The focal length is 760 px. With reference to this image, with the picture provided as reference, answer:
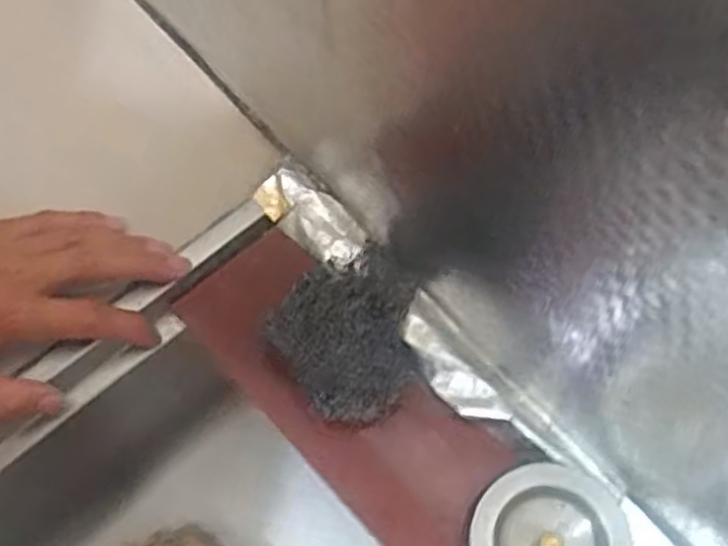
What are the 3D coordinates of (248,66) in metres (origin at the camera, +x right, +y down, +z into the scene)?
(-0.069, -0.122, 0.468)

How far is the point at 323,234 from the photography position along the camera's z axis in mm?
477

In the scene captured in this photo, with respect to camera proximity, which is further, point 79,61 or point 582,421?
point 79,61

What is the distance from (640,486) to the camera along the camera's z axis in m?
0.419

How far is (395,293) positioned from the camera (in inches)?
17.68

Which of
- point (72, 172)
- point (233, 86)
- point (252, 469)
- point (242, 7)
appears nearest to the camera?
point (242, 7)

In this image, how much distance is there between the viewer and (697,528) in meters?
0.410

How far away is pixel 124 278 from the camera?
43.7 centimetres

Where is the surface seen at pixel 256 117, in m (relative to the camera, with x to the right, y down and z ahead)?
(-0.071, -0.101, 0.511)

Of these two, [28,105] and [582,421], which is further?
[28,105]

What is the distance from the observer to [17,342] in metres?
0.414

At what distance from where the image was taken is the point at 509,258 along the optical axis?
1.478ft

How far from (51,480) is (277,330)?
1.120 feet

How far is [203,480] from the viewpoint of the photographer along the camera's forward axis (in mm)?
636

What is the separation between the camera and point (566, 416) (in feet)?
1.428

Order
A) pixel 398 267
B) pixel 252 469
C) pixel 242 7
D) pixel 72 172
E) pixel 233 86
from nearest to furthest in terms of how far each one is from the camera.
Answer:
pixel 242 7 < pixel 398 267 < pixel 233 86 < pixel 72 172 < pixel 252 469

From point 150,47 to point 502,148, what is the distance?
26.6 cm

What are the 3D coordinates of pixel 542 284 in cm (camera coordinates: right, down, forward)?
(10.4, 0.8, 44.5)

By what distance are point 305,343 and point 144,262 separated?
0.106 m

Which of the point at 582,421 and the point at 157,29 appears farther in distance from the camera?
the point at 157,29

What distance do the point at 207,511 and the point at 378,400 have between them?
285mm

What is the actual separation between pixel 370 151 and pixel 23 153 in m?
0.284
